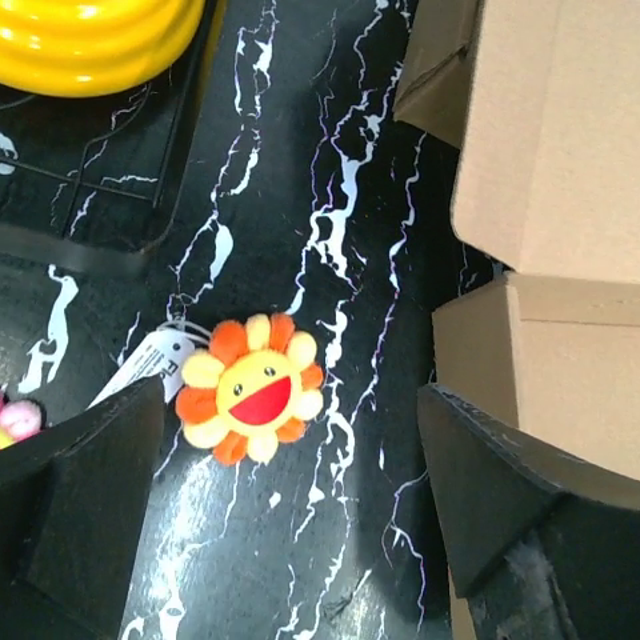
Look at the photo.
### If you stood in front of the camera facing into its lens, which hand would be on the side of the box @ 590,186: right or left?
Left

### Which side edge of the image, right or left, would the box @ 590,186 reach first if pushed sideways along the shortest route out?
Right

